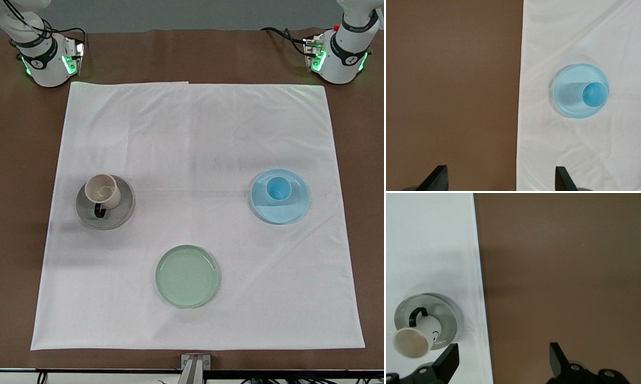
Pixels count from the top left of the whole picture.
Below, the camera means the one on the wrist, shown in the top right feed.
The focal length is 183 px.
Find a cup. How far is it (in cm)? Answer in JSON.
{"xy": [595, 94], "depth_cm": 56.3}
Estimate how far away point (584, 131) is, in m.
0.65
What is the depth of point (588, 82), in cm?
60.6
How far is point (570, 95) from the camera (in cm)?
61.6
